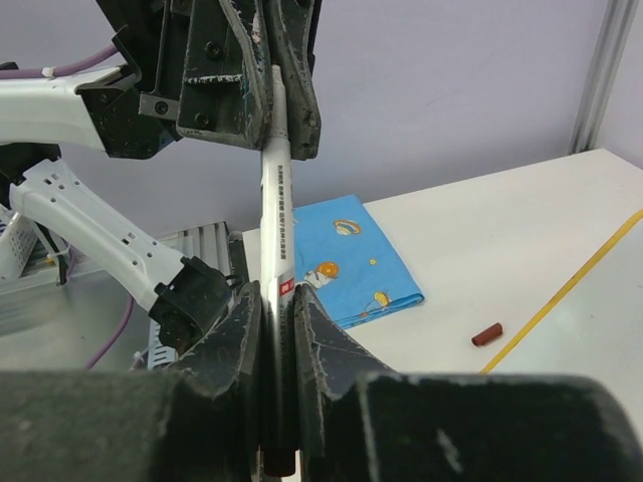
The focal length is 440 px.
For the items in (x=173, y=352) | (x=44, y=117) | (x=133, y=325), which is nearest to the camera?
(x=44, y=117)

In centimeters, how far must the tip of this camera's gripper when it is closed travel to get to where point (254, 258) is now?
58.2

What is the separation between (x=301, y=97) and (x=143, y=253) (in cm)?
37.6

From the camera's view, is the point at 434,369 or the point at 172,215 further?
the point at 172,215

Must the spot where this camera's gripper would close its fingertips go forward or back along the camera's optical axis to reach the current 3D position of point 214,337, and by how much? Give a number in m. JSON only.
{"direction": "back", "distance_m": 0.056}

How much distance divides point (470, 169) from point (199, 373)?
89.5 cm

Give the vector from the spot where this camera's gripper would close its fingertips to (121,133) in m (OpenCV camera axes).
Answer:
(-0.134, -0.097, 0.160)

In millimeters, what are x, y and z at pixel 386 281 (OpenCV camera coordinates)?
(91, 58, 631)

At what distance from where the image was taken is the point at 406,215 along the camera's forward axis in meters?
0.768

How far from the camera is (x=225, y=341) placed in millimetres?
91

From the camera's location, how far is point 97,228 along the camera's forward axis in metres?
0.445

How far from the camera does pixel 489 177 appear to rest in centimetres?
83.1

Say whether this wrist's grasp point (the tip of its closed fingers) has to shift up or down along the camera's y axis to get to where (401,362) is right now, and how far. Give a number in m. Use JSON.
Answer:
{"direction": "down", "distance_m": 0.130}

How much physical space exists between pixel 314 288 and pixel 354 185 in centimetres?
28.4

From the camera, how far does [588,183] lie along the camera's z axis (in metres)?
0.780

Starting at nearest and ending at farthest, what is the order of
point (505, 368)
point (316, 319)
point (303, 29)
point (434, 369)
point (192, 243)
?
1. point (316, 319)
2. point (303, 29)
3. point (505, 368)
4. point (434, 369)
5. point (192, 243)

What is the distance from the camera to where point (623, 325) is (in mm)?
335

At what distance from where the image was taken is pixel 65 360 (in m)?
0.587

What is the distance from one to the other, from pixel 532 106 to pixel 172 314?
2.464 feet

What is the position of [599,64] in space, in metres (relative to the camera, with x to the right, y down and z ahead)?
(0.489, -0.312, 0.806)

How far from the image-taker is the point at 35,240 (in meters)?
0.795

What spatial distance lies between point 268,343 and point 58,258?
765 mm

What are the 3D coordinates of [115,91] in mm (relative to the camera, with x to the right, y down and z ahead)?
(-143, -104, 289)

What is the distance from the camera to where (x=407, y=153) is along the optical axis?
0.833 metres

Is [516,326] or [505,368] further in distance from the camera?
[516,326]

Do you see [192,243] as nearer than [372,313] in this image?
No

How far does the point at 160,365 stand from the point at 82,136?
13.60 inches
